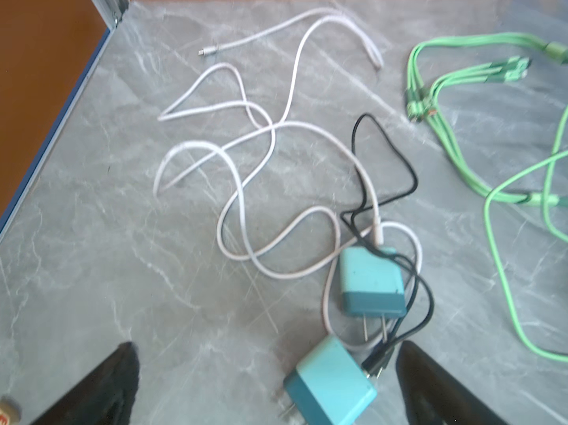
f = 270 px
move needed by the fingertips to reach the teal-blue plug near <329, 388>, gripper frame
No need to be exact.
Right: 4 cm, down: 8 cm and forward: 4 cm
